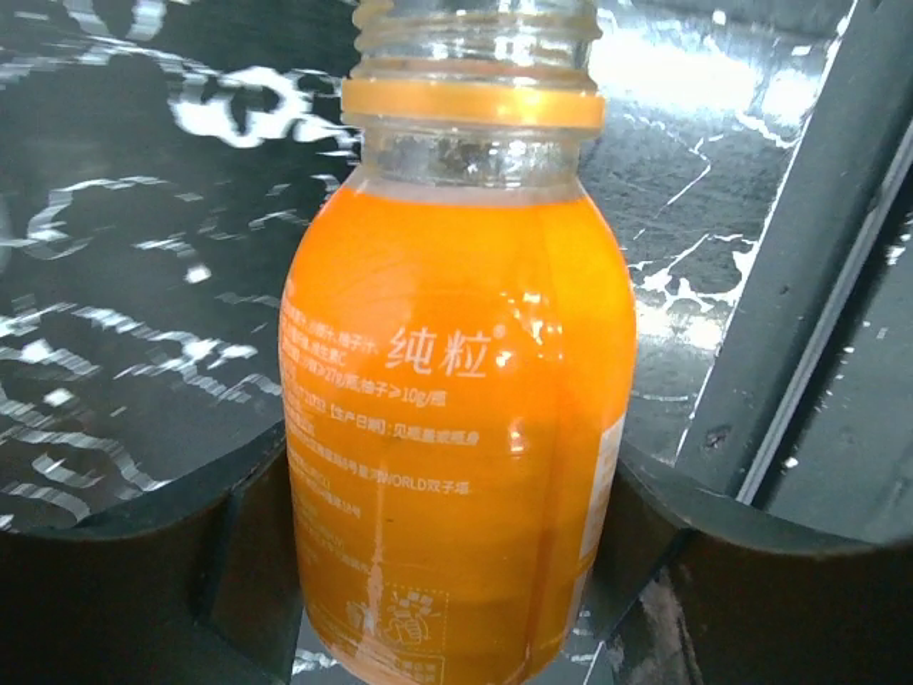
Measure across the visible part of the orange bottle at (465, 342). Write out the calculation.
Real size ≈ 5.7 cm
Edge pixels: (280, 342), (634, 342)
Apparent size = 634 - 280 = 354 px
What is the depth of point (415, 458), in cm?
7.9
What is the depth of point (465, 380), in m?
0.074
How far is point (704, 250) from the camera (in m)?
0.191
